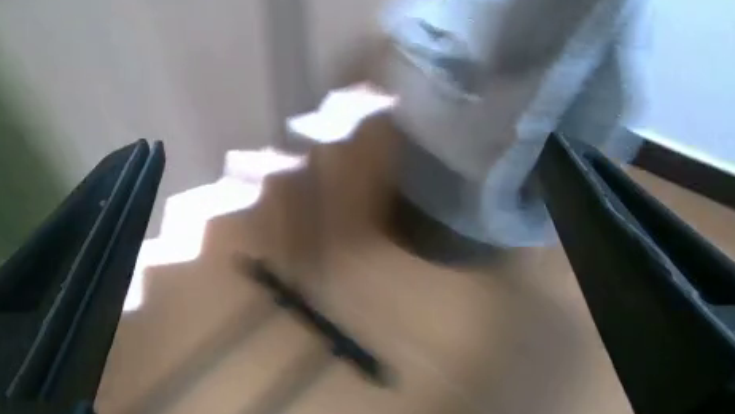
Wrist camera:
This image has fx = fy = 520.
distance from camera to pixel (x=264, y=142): 1.18 meters
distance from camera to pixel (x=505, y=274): 1.14 meters
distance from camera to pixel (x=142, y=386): 0.89 meters
